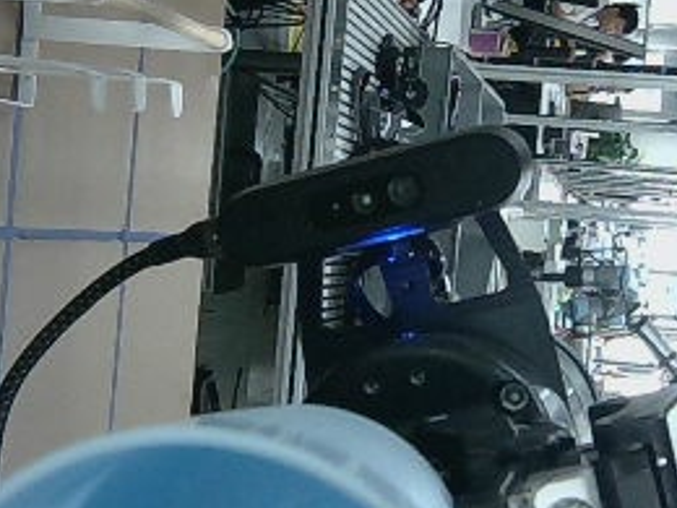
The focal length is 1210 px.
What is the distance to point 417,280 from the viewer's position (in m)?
0.33

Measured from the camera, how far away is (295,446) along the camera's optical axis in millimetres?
160

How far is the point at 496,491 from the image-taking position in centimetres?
24.1

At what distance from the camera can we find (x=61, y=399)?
3.699 feet

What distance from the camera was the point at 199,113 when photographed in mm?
1405

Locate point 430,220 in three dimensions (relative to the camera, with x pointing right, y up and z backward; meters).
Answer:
(0.025, 0.009, -0.319)

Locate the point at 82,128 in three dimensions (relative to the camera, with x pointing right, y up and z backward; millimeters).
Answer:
(-234, 114, -1115)

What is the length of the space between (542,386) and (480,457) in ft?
0.19

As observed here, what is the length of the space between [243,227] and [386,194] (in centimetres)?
4.0

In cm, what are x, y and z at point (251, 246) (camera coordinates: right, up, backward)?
(-2.4, 0.2, -33.0)

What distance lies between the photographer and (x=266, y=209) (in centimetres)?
33.0

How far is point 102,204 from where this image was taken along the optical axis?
1.17 meters

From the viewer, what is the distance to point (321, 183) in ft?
1.08

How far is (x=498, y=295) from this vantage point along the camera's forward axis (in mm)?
329
